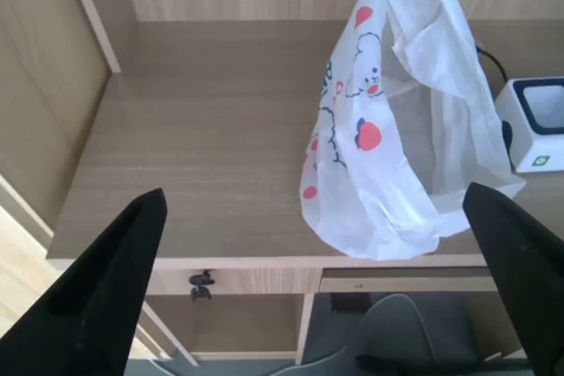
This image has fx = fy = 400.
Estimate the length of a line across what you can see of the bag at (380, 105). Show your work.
Physical size ~ 26.2 cm
Endpoints: (349, 18), (432, 250)
Size in the image = sqrt((432 - 349)**2 + (250 - 18)**2) = 246 px
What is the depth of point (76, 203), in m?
0.490
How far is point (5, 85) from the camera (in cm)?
41.7
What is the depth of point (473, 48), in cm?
47.7
